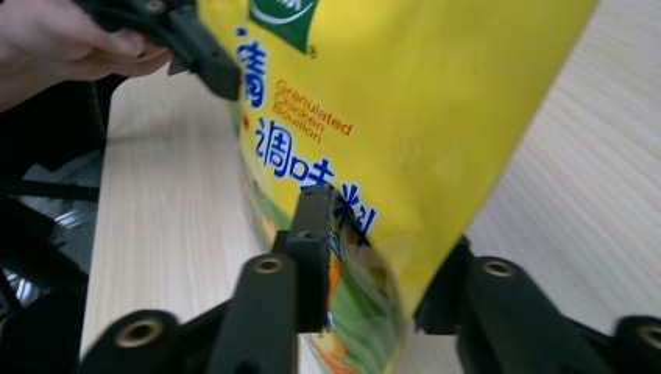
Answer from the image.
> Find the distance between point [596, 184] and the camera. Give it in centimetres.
19.3 cm
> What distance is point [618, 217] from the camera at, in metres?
0.181 m
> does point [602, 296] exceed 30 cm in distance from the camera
no
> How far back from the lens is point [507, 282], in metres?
0.065 m
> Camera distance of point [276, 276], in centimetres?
6.6 cm
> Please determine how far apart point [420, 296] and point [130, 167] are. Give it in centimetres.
31.3 cm
